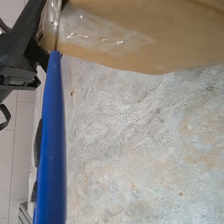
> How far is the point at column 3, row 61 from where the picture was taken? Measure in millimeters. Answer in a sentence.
Measured from the camera, the point at column 3, row 61 is 147 millimeters away.
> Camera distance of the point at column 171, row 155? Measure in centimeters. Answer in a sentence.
The point at column 171, row 155 appears at a camera distance of 27.7 centimeters.
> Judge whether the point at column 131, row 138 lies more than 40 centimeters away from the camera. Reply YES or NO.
NO
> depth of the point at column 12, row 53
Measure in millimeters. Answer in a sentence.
In this image, the depth of the point at column 12, row 53 is roughly 149 millimeters.
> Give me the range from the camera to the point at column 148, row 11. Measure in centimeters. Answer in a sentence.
Looking through the camera, the point at column 148, row 11 is about 12.0 centimeters away.
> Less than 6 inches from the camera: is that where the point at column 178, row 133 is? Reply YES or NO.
NO
